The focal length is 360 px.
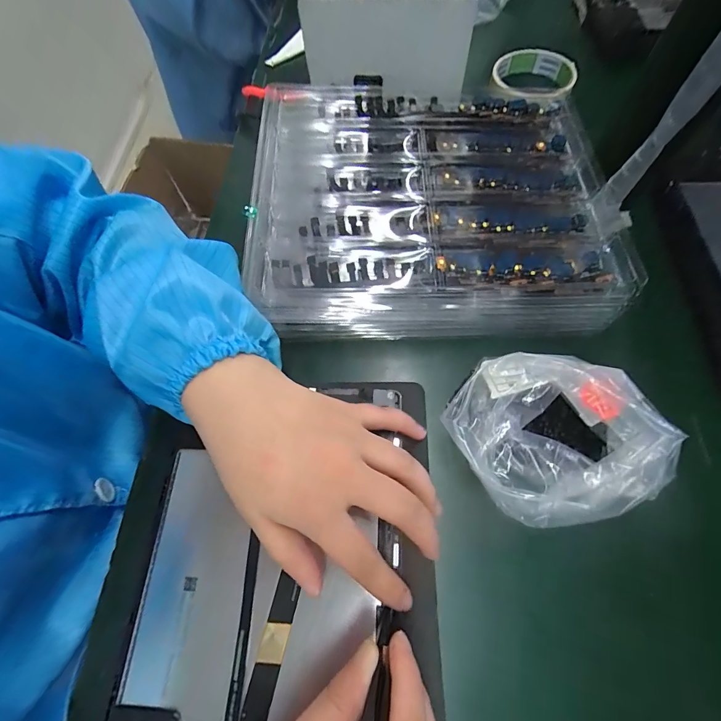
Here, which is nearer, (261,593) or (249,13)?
(261,593)

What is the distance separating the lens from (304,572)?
0.598 feet

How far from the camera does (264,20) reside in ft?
1.867

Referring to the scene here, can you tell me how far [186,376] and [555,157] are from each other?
32.9 cm

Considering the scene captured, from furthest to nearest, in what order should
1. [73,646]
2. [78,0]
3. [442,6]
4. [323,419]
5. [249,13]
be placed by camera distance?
[78,0], [249,13], [442,6], [73,646], [323,419]

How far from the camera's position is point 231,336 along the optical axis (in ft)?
0.666

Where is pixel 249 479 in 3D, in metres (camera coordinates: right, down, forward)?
(-0.054, 0.058, 0.174)

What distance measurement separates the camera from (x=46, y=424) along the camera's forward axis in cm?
24.2

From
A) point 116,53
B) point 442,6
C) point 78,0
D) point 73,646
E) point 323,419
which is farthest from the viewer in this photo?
point 116,53

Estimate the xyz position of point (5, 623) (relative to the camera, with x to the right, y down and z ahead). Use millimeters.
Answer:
(-209, 155, 209)

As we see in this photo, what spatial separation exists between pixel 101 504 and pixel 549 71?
2.022ft

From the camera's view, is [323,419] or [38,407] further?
[38,407]

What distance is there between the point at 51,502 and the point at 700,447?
506 millimetres

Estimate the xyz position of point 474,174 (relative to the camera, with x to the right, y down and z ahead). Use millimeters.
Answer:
(94, -154, 293)

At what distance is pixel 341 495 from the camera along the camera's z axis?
179mm

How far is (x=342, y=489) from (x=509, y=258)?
20.1cm

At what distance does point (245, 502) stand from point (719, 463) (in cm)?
39.5

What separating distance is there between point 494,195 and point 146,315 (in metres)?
0.264

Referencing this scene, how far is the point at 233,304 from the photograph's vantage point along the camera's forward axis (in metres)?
0.208

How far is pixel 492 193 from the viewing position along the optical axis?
285mm

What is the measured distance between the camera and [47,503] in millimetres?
223

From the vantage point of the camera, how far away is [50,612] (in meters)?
0.236

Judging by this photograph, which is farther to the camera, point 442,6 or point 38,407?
point 442,6
